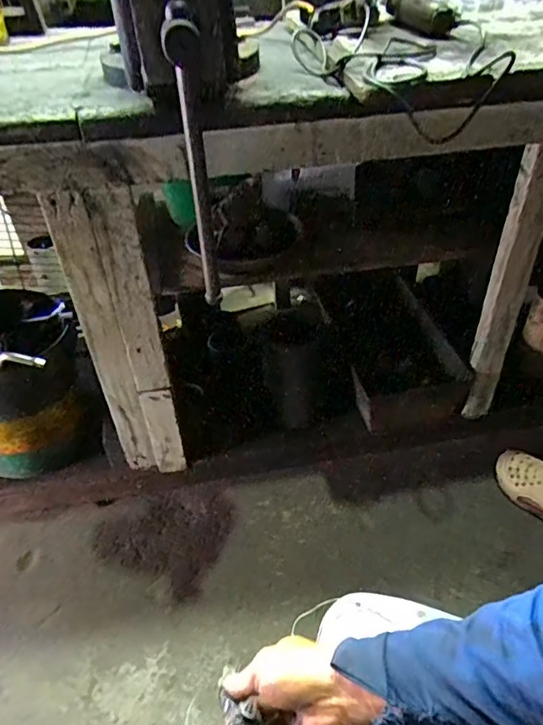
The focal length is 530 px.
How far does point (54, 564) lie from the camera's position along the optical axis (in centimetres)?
117.1

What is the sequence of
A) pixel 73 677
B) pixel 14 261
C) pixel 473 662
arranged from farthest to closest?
pixel 14 261 > pixel 73 677 > pixel 473 662

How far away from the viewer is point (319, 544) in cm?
116.7

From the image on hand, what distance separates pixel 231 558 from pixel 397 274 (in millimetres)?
764

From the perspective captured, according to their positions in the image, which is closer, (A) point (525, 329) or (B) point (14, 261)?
(A) point (525, 329)

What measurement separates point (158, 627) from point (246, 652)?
7.49 inches

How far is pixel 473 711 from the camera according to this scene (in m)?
0.33

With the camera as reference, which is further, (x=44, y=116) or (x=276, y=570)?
(x=276, y=570)

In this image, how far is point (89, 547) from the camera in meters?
1.19

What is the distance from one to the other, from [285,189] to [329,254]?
0.20 m

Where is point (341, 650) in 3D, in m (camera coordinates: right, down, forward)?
(0.054, 0.219, 0.382)

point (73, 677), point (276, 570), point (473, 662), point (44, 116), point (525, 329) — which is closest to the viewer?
point (473, 662)

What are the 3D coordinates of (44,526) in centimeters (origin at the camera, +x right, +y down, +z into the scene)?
(-53.8, 39.2, 124.6)

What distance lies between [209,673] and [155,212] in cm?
87.8

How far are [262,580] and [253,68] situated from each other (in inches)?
37.98

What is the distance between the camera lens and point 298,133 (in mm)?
859

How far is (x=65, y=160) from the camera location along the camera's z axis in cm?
83.7

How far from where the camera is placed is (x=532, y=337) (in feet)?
4.43

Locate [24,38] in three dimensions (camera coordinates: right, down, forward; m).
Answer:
(-0.503, -0.654, 1.196)

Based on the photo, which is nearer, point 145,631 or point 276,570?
point 145,631

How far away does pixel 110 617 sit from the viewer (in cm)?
105.5

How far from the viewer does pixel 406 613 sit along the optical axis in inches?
20.25

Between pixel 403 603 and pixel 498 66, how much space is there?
716 mm
